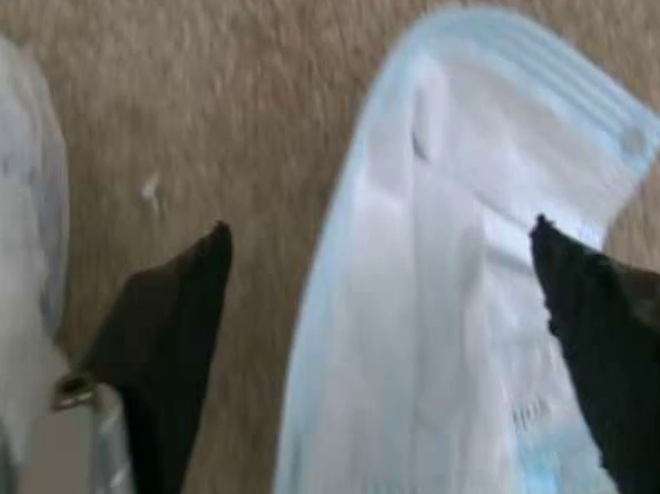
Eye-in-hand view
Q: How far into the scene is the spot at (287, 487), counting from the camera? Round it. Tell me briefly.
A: 5 in or so.
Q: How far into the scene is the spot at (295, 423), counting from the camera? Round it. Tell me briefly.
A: 5 in or so.
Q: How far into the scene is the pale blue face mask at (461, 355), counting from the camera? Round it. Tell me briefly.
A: 5 in or so.
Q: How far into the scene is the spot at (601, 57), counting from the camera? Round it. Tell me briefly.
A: 7 in or so.
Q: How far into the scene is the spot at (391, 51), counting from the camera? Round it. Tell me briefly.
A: 6 in or so.
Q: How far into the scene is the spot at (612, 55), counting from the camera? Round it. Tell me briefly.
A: 7 in or so.
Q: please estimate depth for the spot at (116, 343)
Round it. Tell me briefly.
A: Close to 3 in.
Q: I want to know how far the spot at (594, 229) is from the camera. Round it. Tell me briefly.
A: 6 in, roughly.
